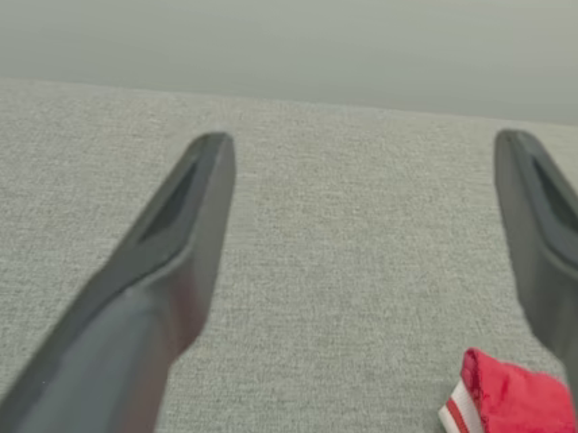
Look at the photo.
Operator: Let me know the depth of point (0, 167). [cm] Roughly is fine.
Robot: 37 centimetres
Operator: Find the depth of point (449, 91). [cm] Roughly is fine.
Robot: 73 centimetres
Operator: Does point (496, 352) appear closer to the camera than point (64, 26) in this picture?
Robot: yes
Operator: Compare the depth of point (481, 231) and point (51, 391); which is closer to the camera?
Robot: point (51, 391)
